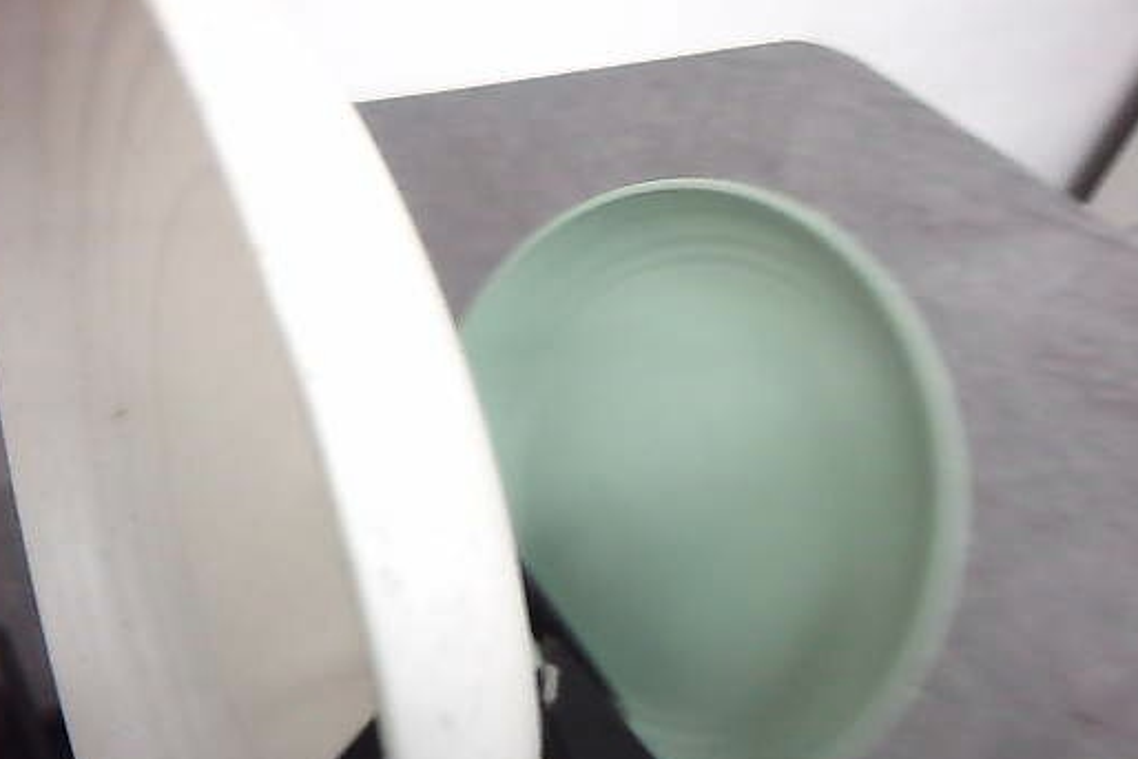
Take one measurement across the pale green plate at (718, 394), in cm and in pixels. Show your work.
Physical size ≈ 18.2 cm
Edge pixels: (574, 211), (898, 710)
Size in the image = √((898 − 574)² + (710 − 211)²) = 595 px
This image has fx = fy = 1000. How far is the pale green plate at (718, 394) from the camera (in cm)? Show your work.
Depth = focal length × physical size / size in the image = 1000 × 18.2 / 595 = 30.6 cm
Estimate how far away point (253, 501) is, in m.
0.182
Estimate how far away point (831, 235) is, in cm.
28.4
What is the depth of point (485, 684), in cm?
7.6
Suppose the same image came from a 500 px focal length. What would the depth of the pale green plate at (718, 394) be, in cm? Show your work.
Depth = focal length × physical size / size in the image = 500 × 18.2 / 595 = 15.3 cm
